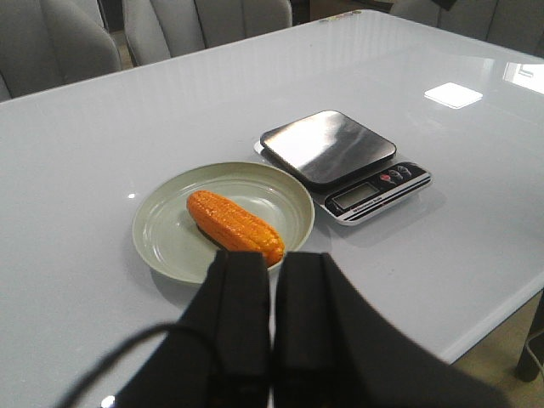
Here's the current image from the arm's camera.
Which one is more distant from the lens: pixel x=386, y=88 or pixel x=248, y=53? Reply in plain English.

Of pixel x=386, y=88 and pixel x=248, y=53, the more remote from the camera is pixel x=248, y=53.

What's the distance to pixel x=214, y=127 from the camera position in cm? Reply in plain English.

Seen from the camera, pixel x=214, y=127 lies at a depth of 66.7 centimeters.

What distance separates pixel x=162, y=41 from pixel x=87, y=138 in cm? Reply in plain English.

Pixel x=162, y=41 and pixel x=87, y=138 are 56.2 centimeters apart.

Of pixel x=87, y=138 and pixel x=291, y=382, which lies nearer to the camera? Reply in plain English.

Of pixel x=291, y=382 and pixel x=87, y=138, the one nearer the lens is pixel x=291, y=382.

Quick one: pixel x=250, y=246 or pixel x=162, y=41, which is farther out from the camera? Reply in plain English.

Looking at pixel x=162, y=41 and pixel x=250, y=246, the one further back is pixel x=162, y=41.

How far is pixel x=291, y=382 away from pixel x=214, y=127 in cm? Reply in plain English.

Pixel x=291, y=382 and pixel x=214, y=127 are 61.1 centimeters apart.

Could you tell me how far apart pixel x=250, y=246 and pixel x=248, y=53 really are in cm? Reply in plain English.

The direct distance between pixel x=250, y=246 and pixel x=248, y=53 works out to 62.7 centimeters.

